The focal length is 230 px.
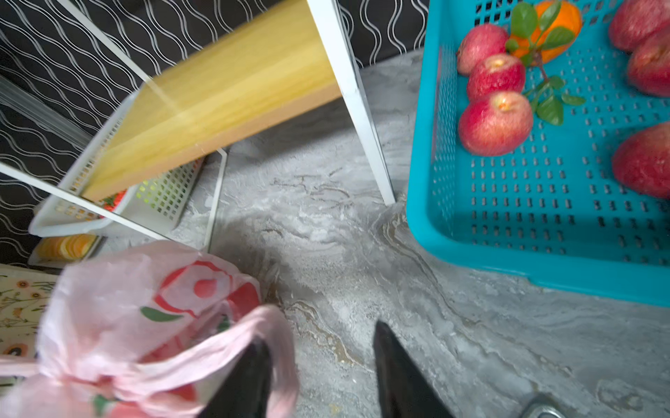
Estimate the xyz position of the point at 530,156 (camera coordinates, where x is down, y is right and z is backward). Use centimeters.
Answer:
(-4.5, 21.6, -24.1)

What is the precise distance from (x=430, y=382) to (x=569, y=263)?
0.140 meters

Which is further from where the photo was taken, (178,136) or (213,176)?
(213,176)

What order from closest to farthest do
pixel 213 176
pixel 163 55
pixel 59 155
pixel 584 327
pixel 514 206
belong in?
pixel 584 327 < pixel 514 206 < pixel 213 176 < pixel 163 55 < pixel 59 155

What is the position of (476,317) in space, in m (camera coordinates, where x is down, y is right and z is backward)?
(0.092, 0.132, -0.200)

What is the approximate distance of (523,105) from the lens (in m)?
0.215

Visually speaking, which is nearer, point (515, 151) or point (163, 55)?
point (515, 151)

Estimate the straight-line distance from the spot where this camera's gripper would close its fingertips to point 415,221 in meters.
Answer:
0.093

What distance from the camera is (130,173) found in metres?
0.215

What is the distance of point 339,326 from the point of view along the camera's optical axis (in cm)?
23.8

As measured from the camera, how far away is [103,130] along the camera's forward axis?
51.3 cm

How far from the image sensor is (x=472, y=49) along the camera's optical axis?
0.910 feet

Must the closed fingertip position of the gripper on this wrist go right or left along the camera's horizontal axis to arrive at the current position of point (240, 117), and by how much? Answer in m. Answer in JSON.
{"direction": "left", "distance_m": 0.064}

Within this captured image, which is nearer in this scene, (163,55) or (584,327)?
(584,327)

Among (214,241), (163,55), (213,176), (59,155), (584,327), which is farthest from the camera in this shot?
(59,155)

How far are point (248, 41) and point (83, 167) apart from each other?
0.464 meters

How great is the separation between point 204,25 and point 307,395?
57.4 centimetres

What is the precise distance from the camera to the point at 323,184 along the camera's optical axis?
0.337m

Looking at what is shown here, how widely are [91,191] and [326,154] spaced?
276 mm

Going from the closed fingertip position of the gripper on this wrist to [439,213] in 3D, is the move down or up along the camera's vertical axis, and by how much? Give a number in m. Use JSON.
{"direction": "up", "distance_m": 0.043}

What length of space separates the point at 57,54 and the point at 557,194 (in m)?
0.896

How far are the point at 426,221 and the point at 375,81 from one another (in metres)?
0.328

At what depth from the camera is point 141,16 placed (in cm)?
43.8

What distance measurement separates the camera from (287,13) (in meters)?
0.252

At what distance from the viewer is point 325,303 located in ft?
0.837

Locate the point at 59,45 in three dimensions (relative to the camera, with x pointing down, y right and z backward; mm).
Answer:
(-312, -552, -488)

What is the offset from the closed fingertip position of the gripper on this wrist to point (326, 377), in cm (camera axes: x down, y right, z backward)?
(10.5, 0.5, -12.7)
